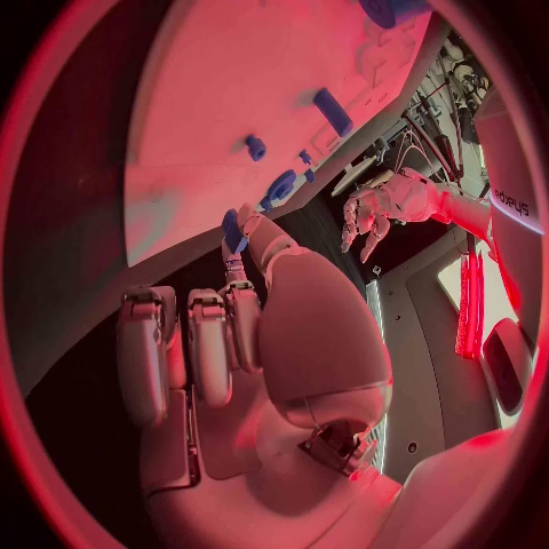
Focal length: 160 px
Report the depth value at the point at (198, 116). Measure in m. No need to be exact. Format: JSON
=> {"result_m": 0.06}
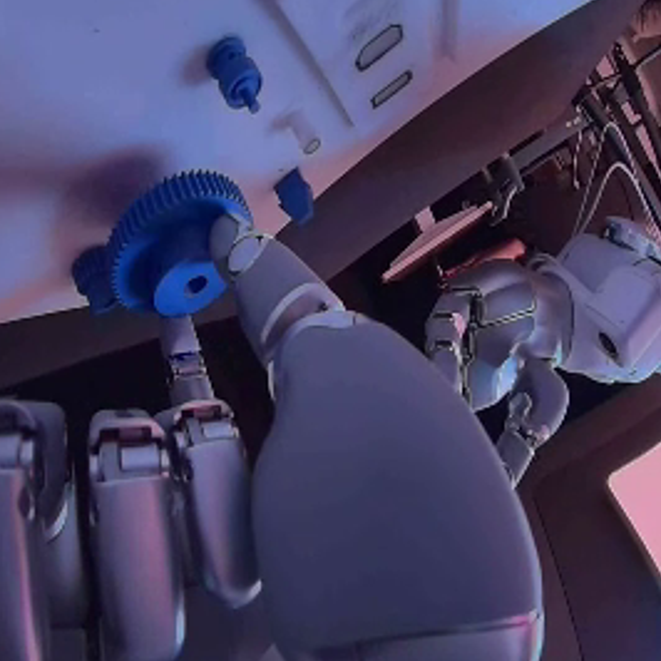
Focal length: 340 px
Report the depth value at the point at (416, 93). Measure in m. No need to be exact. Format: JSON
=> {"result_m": 0.19}
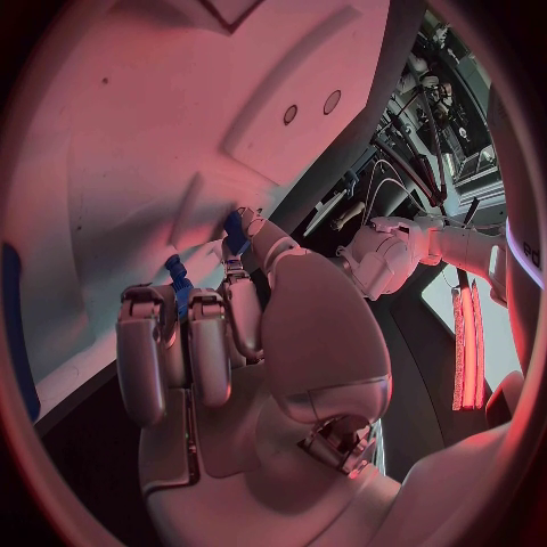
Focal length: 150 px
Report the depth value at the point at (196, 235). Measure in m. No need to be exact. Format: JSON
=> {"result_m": 0.11}
